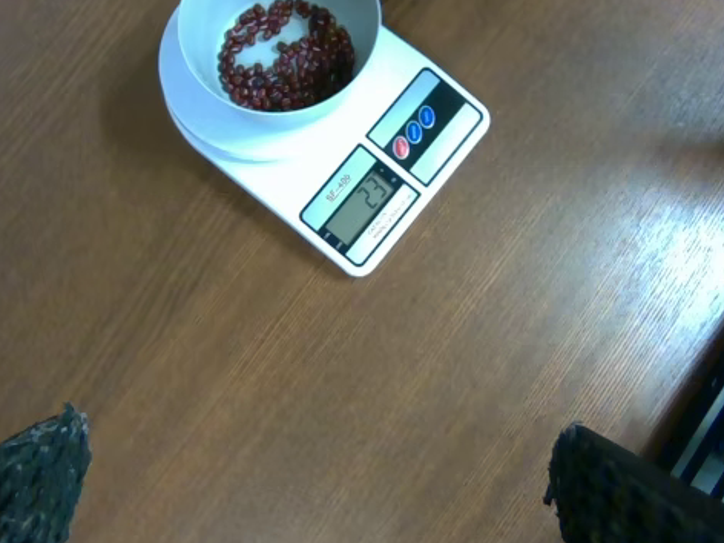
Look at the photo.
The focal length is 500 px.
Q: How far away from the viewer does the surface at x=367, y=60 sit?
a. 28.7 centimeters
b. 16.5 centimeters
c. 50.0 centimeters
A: a
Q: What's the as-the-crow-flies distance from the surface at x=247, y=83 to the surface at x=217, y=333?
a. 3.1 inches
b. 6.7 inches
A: b
